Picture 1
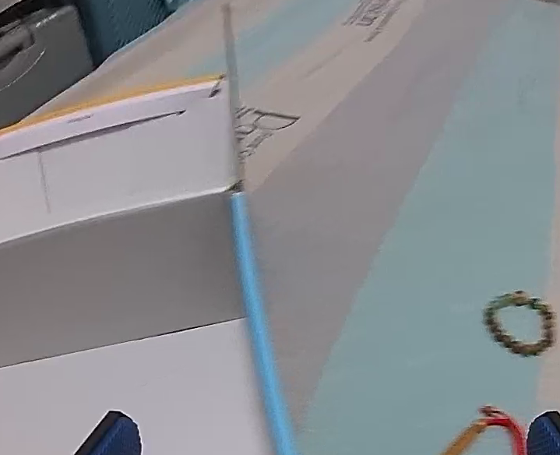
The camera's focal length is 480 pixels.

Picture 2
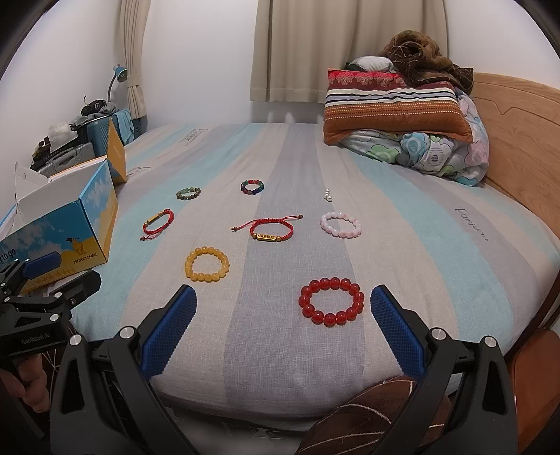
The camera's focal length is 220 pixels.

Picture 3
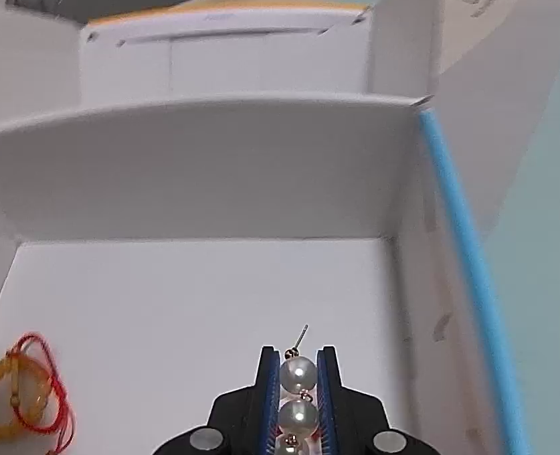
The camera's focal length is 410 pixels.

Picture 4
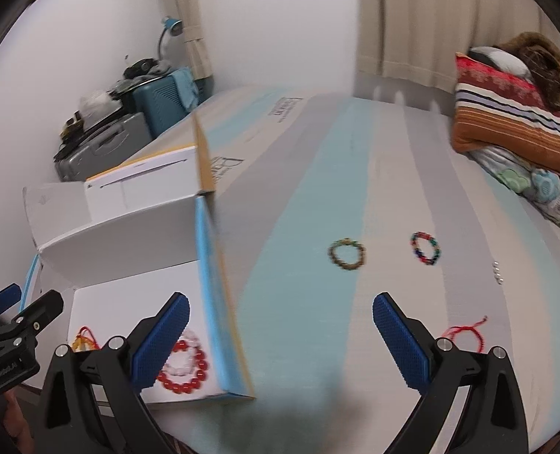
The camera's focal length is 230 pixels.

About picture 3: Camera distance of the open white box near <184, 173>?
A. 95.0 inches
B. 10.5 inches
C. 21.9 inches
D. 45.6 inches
B.
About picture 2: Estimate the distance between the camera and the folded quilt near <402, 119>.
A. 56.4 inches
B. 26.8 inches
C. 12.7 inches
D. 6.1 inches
B.
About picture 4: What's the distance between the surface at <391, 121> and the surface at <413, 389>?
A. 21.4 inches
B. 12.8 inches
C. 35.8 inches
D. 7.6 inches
C.
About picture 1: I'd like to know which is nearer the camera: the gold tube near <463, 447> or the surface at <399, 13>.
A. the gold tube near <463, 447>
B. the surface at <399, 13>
A.
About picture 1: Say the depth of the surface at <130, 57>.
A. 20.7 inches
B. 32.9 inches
B.
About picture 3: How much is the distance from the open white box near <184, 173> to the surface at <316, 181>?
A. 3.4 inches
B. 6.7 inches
A.
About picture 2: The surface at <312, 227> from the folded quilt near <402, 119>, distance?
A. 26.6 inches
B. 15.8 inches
A.
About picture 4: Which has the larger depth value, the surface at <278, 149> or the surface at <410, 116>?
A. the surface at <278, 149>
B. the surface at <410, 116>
B.
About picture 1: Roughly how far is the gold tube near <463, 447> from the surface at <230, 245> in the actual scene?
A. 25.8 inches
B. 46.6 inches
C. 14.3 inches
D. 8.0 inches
D.
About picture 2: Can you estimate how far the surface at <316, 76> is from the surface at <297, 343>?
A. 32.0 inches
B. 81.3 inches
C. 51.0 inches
C.
